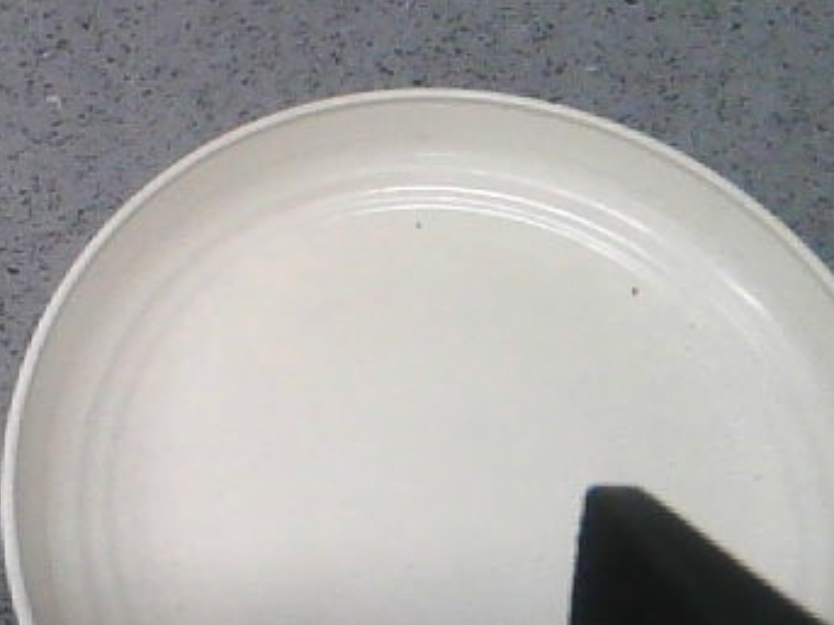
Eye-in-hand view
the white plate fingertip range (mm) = 172
